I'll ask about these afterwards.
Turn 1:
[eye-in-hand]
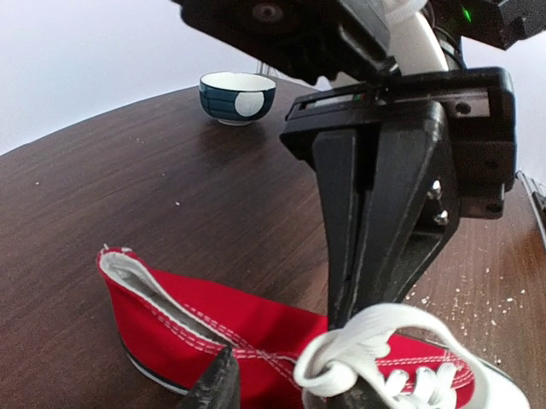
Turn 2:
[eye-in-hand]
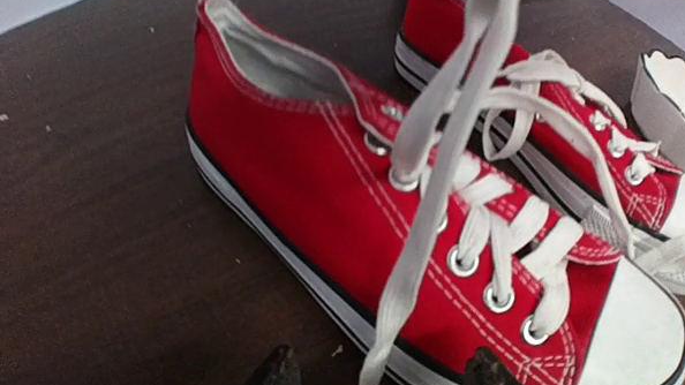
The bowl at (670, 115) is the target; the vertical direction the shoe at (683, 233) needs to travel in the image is up.
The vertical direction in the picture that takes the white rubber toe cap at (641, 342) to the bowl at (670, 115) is up.
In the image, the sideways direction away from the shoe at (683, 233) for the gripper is left.
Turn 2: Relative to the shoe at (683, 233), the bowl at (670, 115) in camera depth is farther.
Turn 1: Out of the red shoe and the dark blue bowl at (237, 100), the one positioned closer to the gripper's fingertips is the red shoe.
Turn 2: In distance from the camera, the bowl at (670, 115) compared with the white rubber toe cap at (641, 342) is farther.
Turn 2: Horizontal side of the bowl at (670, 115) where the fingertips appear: left
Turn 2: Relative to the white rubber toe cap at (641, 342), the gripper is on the left.
